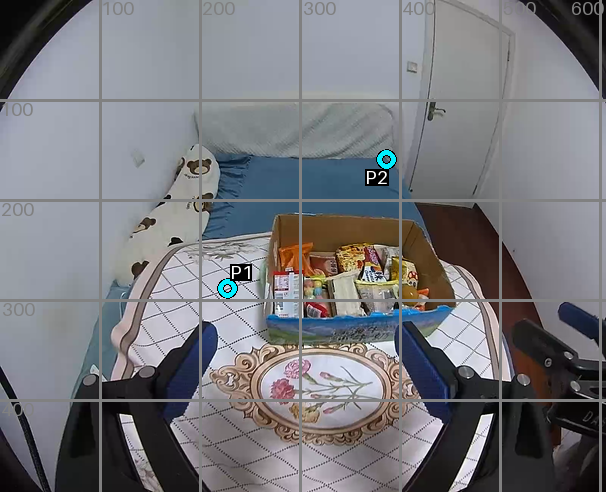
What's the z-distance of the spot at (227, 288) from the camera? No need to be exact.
0.47 m
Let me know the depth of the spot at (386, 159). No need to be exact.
1.61 m
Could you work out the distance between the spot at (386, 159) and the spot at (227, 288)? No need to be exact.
1.62 m
